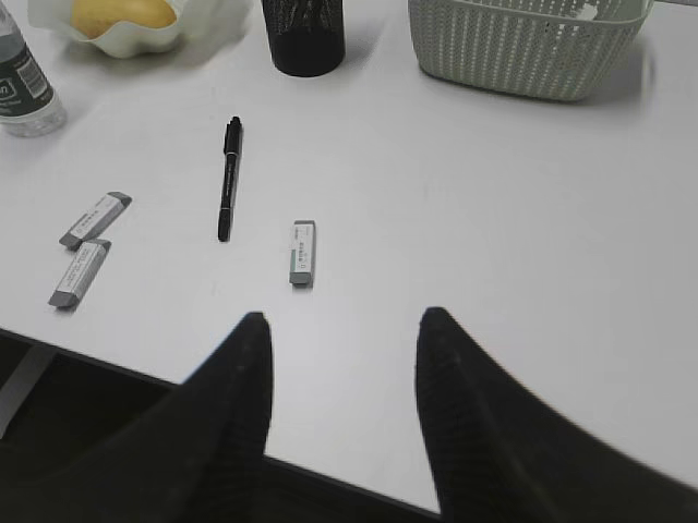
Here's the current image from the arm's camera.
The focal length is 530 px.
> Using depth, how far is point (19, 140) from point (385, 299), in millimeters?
I'd say 361 mm.
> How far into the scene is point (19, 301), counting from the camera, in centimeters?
Its depth is about 38.2 cm.
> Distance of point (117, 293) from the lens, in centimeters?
It's about 38.2 cm away.
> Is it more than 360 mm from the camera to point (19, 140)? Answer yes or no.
yes
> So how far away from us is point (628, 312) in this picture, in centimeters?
Roughly 35.7 cm from the viewpoint.
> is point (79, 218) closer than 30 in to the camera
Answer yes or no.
yes
